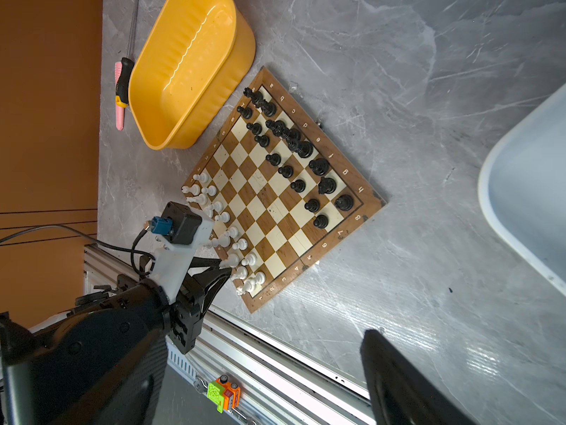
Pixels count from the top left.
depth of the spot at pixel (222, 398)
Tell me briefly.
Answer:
Roughly 373 millimeters.
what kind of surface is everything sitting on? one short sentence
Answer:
A grey tabletop with a marble-like pattern.
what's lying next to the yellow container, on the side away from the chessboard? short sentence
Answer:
A screwdriver with a black and yellow handle is lying next to the yellow container.
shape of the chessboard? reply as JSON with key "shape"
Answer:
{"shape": "square"}
